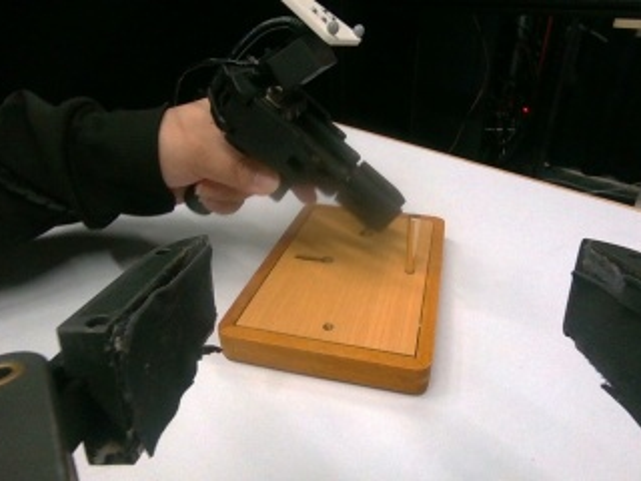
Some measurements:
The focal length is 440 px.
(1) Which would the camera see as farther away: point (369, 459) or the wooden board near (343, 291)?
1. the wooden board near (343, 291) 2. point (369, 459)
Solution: 1
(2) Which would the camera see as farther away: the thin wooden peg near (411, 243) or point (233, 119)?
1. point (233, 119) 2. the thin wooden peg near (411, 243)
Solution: 2
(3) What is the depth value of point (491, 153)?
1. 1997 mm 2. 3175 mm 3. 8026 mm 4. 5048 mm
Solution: 1
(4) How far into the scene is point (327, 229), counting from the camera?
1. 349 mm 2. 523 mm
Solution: 1
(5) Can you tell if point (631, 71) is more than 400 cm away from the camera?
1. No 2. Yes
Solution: 1
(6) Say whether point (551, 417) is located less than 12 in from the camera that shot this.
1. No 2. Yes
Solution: 2
